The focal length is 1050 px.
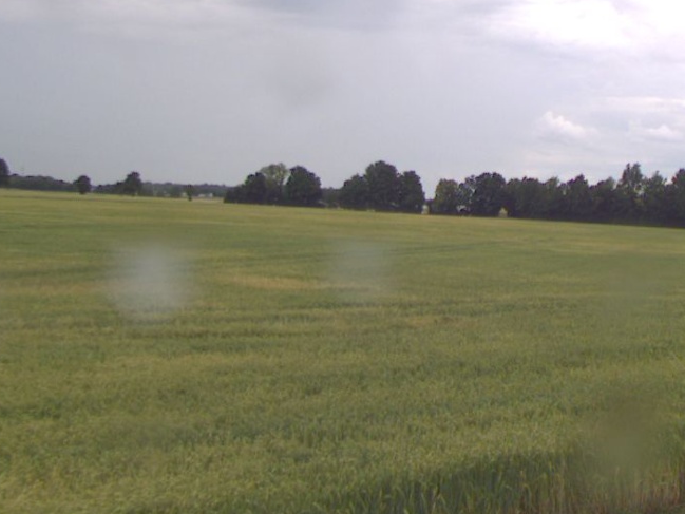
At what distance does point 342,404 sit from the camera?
11340 mm

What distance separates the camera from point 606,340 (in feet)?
61.1

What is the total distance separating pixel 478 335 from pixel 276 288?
31.1 feet

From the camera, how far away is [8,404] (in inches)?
429

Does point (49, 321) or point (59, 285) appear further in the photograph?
point (59, 285)

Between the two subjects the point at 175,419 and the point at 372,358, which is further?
the point at 372,358

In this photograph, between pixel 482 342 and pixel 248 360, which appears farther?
pixel 482 342

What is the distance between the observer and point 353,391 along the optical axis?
12.5 m

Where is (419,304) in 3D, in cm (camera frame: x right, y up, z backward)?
(186, -109, -2473)

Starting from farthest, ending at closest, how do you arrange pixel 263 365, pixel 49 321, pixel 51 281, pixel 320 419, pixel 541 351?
1. pixel 51 281
2. pixel 49 321
3. pixel 541 351
4. pixel 263 365
5. pixel 320 419

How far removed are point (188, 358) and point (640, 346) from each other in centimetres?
795

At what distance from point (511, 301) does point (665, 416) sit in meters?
16.9

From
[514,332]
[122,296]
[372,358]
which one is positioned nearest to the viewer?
[372,358]

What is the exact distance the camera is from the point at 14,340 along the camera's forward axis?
16.2 metres

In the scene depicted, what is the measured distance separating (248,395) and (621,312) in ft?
50.6

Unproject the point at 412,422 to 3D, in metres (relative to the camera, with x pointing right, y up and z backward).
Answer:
(0.69, -1.56, -10.24)

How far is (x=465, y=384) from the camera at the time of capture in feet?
44.1

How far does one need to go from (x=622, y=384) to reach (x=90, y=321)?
1007 cm

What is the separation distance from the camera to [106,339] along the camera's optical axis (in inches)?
653

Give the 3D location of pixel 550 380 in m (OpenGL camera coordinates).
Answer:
(2.82, -1.61, -14.00)

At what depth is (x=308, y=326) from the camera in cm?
1969

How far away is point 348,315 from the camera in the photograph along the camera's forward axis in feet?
70.7

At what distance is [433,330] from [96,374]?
8.46m
